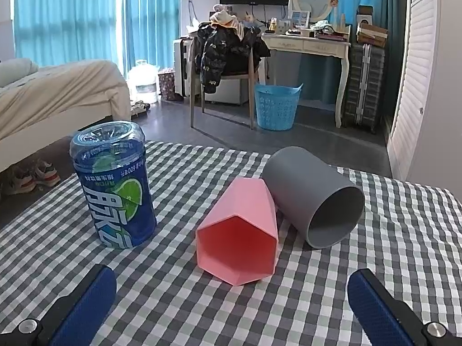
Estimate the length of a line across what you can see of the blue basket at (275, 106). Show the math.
True size ≈ 31.0 cm
Edges: (255, 107), (297, 108)
Size in the image = √((297 - 255)² + (108 - 107)²) = 42 px
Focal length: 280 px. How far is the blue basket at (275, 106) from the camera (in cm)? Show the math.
Distance from the camera = focal length × true size / size in the image = 280 × 31.0 / 42 = 206.7 cm
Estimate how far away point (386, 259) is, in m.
0.245
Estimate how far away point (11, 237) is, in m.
0.253
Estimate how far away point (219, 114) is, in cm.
236.0
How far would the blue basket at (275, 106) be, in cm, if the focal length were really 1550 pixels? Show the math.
Distance from the camera = focal length × true size / size in the image = 1550 × 31.0 / 42 = 1144.0 cm
